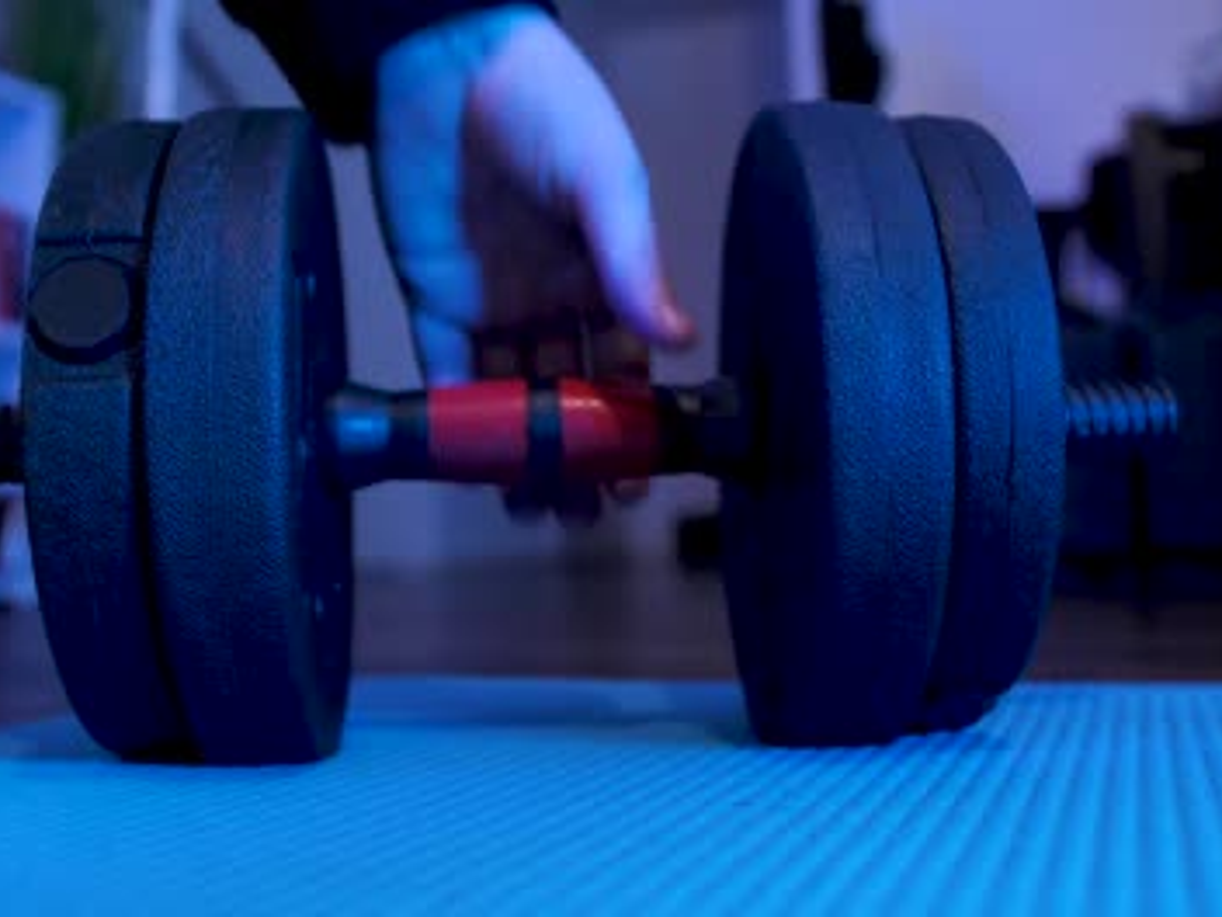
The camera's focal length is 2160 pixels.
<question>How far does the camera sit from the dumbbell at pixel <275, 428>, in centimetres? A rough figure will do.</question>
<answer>About 61 cm from the camera.</answer>
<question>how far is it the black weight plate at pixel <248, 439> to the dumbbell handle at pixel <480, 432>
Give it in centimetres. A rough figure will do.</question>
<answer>About 10 cm apart.</answer>
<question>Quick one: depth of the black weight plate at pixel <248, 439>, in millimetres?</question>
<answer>The depth is 612 mm.</answer>
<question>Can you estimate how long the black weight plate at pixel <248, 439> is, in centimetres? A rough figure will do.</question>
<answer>19 cm, roughly.</answer>
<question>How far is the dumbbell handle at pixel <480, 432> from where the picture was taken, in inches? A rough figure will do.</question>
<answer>The depth is 27 in.</answer>
